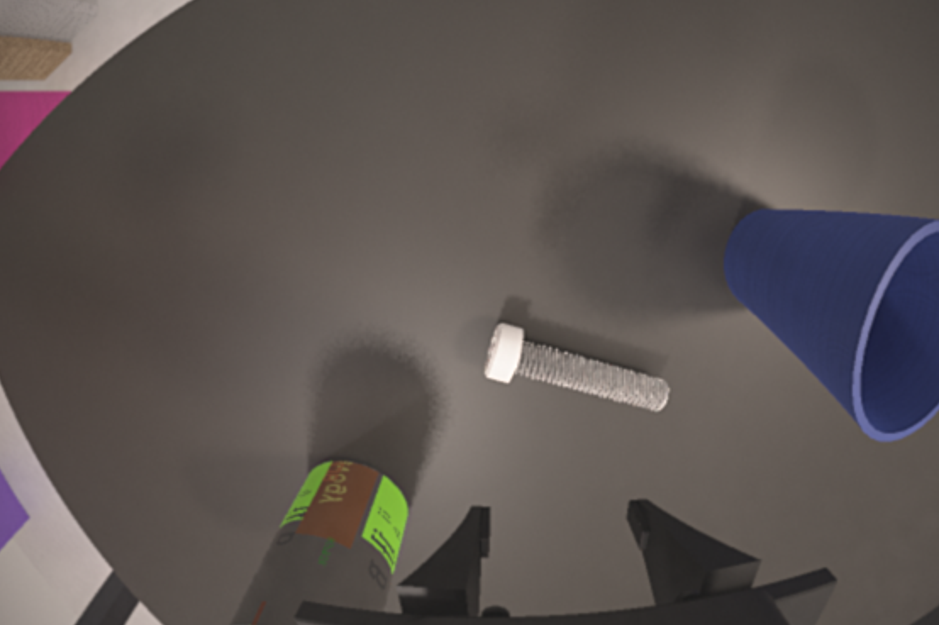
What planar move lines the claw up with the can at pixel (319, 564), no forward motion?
9.6 cm left, then 5.5 cm down.
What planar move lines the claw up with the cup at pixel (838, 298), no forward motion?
8.0 cm right, then 6.5 cm up.
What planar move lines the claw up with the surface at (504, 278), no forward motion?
1.7 cm left, then 6.0 cm up.
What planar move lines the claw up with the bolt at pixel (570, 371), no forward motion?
1.3 cm right, then 2.0 cm up.
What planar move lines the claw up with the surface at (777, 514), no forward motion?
18.2 cm right, then 10.2 cm down.
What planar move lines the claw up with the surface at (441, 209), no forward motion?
4.4 cm left, then 9.1 cm up.
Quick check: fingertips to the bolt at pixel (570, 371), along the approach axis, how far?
7.7 cm.
